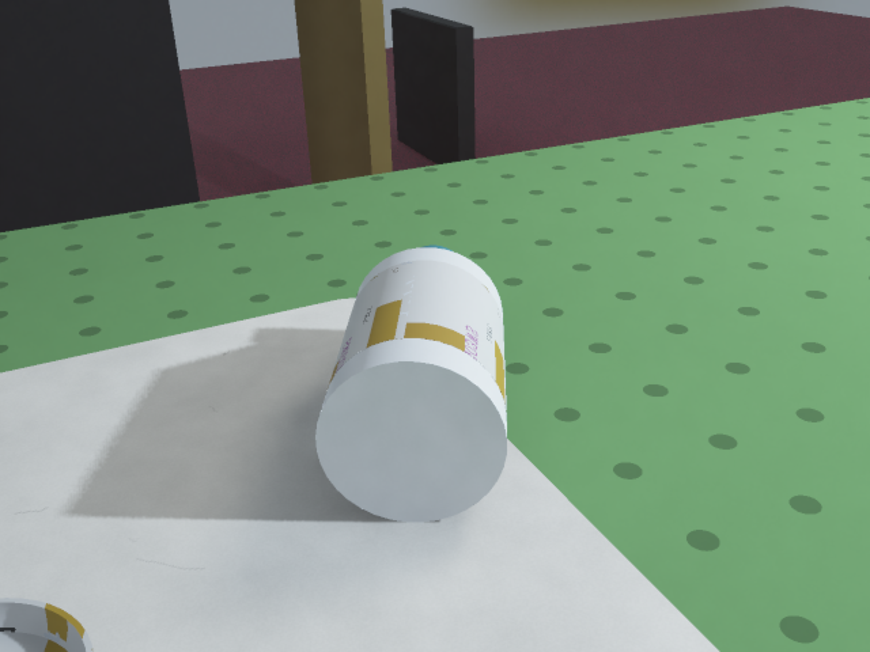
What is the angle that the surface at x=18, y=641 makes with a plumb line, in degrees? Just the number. 90
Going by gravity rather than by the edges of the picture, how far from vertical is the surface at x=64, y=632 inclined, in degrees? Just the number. 17
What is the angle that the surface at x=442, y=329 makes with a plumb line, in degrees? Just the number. 71
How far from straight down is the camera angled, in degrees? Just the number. 64
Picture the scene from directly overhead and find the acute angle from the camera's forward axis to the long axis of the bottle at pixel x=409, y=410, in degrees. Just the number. 4
